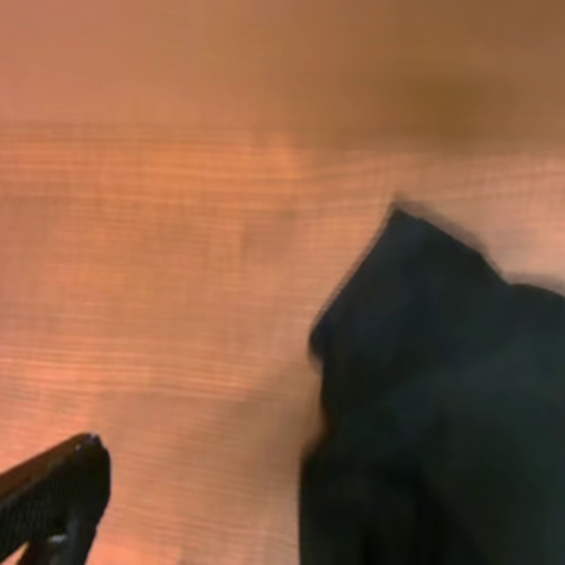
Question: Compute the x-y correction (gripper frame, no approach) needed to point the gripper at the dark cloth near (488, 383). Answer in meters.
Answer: 0.067 meters right, 0.084 meters down

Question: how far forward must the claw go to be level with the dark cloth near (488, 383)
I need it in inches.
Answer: 5.3 inches

